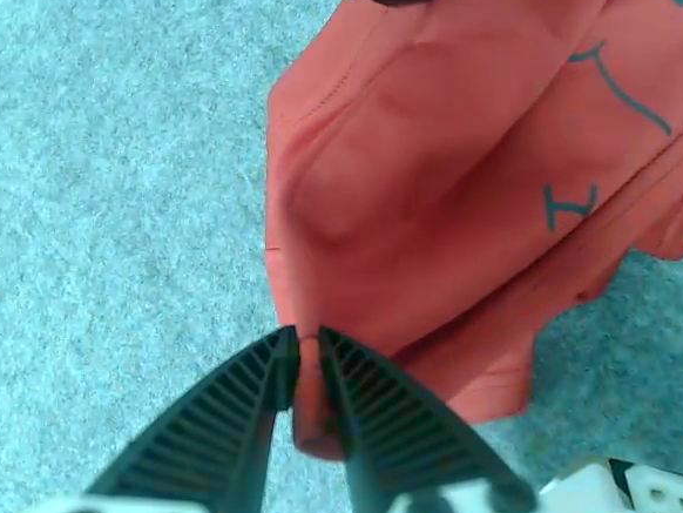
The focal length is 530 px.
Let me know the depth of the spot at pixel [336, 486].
26.1 cm
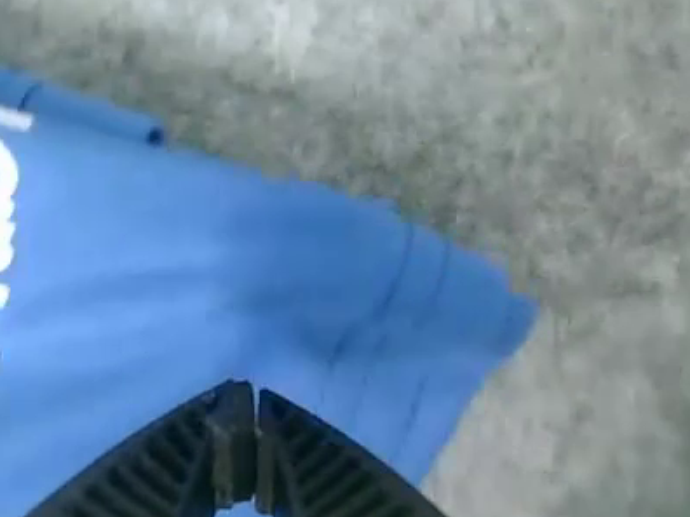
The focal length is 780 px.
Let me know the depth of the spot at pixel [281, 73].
13.6 cm
